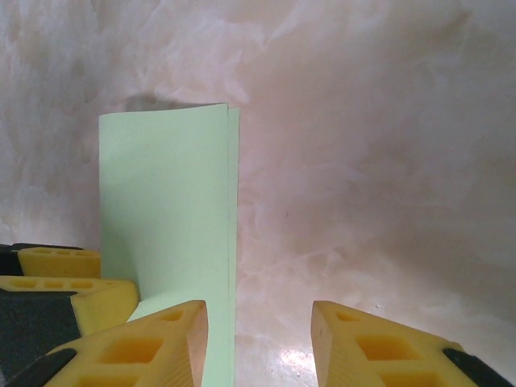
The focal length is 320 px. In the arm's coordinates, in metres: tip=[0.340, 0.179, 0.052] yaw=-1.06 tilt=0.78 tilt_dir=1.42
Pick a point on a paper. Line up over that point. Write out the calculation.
Paper: at (169, 161)
Spot straight below the gripper: (323, 284)
Gap right in the picture ~ -0.084 m
Gap up in the picture ~ 0.054 m
Picture right, in the arm's axes = (cos(yaw), sin(yaw)) = (cos(-1.06), sin(-1.06)) = (0.489, -0.872)
Picture up, in the arm's axes = (-sin(yaw), cos(yaw)) = (0.872, 0.489)
Move = gap right * picture right + gap up * picture up = -0.084 * (0.489, -0.872) + 0.054 * (0.872, 0.489) = (0.006, 0.100) m
Target = tip + move = (0.340, 0.179) + (0.006, 0.100) = (0.346, 0.279) m
Length of the move = sqrt(0.006**2 + 0.100**2) = 0.100 m
Lined up before the move (within 0.02 m)? 0.100 >= 0.02, so no
